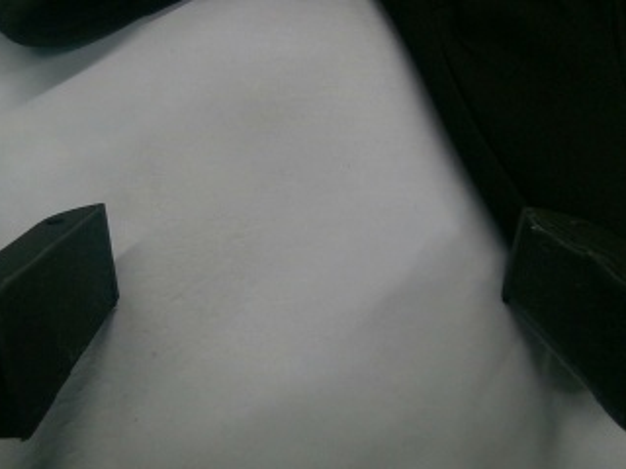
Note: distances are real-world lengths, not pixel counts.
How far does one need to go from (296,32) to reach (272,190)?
2.24 inches

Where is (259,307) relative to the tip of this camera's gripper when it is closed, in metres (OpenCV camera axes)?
(-0.014, 0.010, -0.019)

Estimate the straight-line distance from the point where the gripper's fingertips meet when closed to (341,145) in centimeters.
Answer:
3.1

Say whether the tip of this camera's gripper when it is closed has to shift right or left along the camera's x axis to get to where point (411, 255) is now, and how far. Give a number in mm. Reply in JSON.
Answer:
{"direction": "right", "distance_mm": 21}

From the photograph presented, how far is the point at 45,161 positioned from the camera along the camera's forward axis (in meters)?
0.105

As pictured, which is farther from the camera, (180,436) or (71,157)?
(71,157)

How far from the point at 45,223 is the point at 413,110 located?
0.096 meters

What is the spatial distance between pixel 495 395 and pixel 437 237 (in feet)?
0.119

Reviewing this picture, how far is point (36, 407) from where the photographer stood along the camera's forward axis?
2.07 inches

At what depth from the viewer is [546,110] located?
0.085 meters

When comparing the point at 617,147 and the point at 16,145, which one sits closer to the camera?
the point at 617,147

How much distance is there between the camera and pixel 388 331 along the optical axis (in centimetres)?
9.4

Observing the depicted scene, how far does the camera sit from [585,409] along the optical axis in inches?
3.55

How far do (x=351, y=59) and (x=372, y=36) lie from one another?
1.2 centimetres

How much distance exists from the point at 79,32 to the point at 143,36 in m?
0.019

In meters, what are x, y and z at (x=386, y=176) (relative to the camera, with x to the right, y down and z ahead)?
(0.019, -0.015, 0.110)

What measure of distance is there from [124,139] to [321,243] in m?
0.060

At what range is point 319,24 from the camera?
13.2 cm

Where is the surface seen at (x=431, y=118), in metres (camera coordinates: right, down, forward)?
(0.032, -0.032, 0.119)

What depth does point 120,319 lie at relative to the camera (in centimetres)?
9.0

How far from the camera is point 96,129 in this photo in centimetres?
11.0

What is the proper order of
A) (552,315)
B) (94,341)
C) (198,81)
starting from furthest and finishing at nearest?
(198,81), (94,341), (552,315)

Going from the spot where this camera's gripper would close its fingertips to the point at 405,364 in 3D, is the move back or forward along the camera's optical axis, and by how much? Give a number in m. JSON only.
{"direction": "back", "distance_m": 0.022}

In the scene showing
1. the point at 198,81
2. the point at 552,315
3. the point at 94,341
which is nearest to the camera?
the point at 552,315

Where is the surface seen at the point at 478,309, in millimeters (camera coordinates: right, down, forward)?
(37, 17, 97)

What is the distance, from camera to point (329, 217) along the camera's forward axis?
10.4 centimetres
